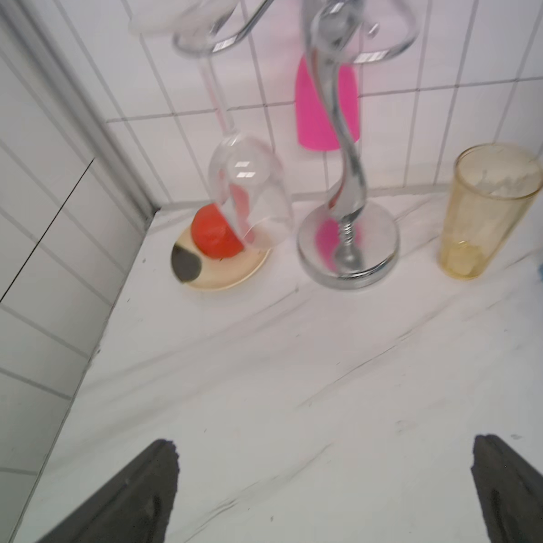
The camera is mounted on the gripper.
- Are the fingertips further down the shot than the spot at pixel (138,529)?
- no
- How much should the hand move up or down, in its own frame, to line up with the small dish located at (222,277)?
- down by 4.3 in
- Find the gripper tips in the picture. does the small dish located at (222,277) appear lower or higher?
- higher
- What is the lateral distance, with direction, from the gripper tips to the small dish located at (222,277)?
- left by 4.6 in
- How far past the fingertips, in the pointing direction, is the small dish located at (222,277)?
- 12.3 in
